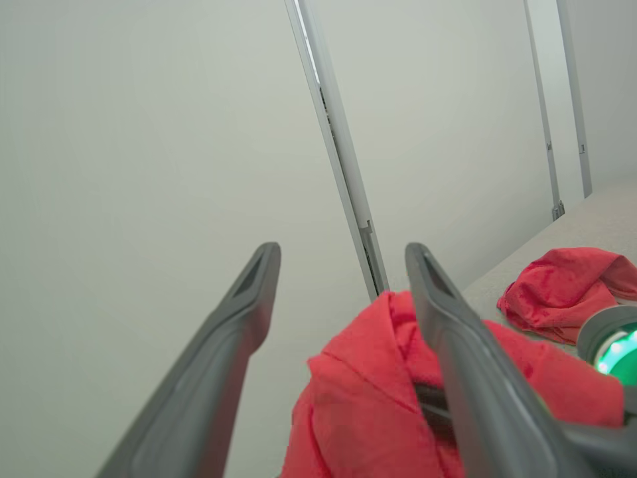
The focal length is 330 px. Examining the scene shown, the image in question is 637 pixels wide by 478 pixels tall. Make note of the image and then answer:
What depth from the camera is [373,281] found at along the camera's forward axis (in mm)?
853

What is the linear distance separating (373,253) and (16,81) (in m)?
0.73

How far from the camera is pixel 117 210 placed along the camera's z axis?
21.62 inches

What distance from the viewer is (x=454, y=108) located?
0.96 metres

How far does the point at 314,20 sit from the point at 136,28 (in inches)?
14.07

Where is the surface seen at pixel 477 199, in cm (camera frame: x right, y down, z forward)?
(54.2, -13.5, 105.7)

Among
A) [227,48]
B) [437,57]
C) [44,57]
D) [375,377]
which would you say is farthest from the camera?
[437,57]

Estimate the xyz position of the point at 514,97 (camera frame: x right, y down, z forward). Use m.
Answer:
(0.741, -0.535, 1.137)

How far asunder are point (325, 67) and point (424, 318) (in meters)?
0.76

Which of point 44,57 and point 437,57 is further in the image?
point 437,57

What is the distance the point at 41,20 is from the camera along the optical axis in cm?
47.8

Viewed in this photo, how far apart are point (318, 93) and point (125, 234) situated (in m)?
0.48

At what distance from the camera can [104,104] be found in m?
0.53

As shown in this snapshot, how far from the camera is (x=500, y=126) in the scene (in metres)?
1.10

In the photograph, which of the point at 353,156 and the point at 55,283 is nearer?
the point at 55,283

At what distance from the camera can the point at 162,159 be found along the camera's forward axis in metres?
0.58

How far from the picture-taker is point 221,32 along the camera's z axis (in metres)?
0.61

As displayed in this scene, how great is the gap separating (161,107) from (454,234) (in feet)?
2.79

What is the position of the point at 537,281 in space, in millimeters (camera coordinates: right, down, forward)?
(321, 63, 447)

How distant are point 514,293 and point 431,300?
463mm

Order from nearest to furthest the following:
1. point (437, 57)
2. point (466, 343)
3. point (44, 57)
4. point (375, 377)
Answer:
point (466, 343), point (375, 377), point (44, 57), point (437, 57)

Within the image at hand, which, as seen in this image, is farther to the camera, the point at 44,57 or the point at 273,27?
the point at 273,27

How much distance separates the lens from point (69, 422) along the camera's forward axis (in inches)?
21.01
